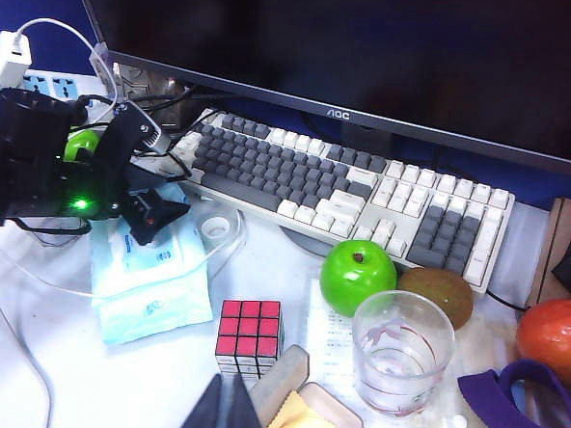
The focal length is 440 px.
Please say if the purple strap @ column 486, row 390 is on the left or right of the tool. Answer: Right.
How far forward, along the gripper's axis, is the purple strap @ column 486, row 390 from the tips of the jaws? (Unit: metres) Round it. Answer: 0.17 metres.
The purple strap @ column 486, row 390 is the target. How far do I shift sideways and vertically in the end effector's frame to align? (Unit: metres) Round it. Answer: 0.18 metres right and 0.23 metres down.
